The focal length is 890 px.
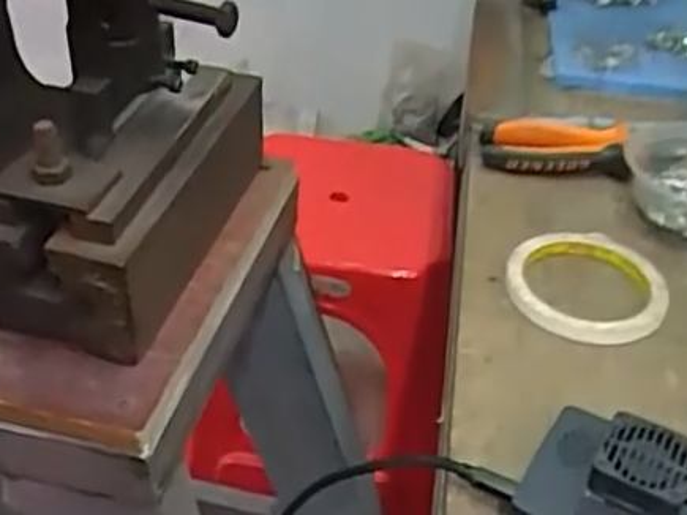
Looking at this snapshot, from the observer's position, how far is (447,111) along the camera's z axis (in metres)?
1.629

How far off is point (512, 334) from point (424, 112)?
1.178 m

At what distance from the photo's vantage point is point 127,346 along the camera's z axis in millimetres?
521

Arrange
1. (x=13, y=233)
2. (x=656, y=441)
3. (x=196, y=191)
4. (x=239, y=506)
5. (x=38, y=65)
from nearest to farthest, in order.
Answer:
(x=656, y=441)
(x=13, y=233)
(x=196, y=191)
(x=38, y=65)
(x=239, y=506)

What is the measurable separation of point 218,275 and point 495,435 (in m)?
0.215

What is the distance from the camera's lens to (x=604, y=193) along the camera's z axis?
2.057ft

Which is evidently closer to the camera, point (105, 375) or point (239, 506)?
point (105, 375)

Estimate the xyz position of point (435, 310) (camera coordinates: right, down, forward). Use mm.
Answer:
(100, 58, 969)

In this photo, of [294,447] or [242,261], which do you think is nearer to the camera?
[242,261]

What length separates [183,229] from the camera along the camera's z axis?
574mm

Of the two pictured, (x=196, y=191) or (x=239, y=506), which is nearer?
(x=196, y=191)

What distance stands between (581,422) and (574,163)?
0.268 m

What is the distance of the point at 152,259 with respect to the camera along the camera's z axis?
0.563m

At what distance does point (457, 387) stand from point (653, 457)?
0.119 metres

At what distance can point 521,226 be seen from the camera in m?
0.578

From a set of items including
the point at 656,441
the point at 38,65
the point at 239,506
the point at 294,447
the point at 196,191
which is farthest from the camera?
the point at 239,506

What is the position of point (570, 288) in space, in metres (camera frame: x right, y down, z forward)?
(0.140, 0.019, 0.543)

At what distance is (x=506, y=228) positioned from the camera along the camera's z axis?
1.893 ft

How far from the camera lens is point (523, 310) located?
52.2cm

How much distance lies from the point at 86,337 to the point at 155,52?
170mm

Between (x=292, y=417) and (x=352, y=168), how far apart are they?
356 mm

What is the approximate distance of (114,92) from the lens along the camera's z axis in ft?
1.725

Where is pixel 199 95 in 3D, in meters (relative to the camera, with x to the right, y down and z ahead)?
(-0.093, -0.105, 0.578)
